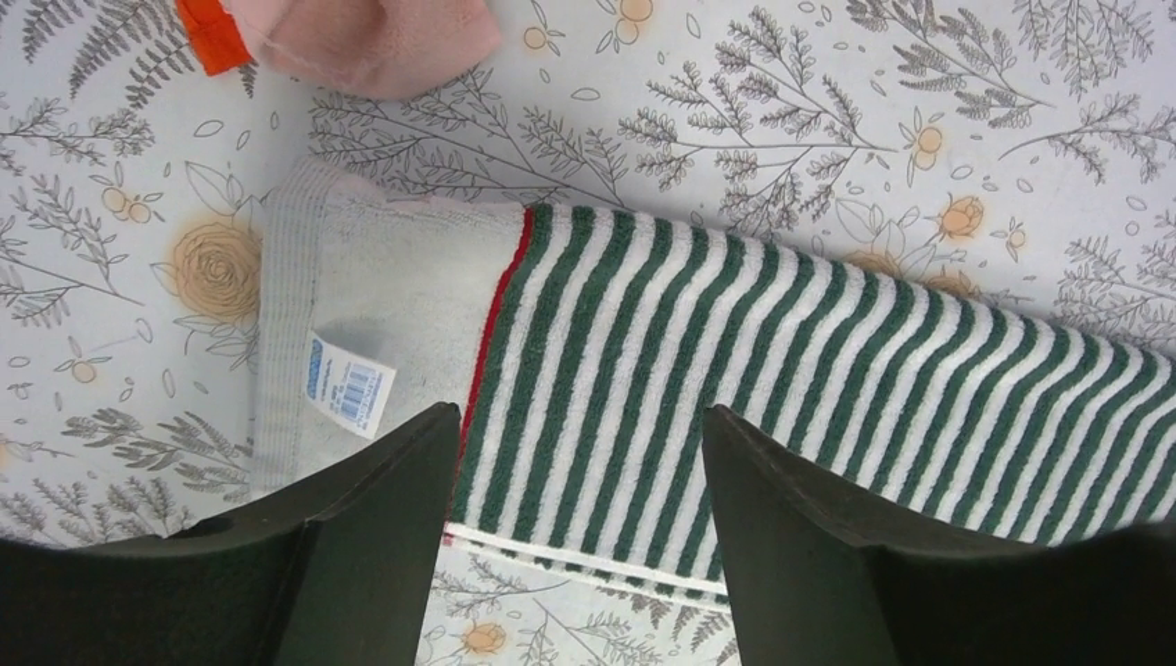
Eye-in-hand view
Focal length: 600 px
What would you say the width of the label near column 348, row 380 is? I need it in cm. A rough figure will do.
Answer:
The label near column 348, row 380: about 3 centimeters.
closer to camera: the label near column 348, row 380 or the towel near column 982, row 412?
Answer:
The nearer one is the label.
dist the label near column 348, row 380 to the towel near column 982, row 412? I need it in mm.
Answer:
Around 290 millimeters, point to point.
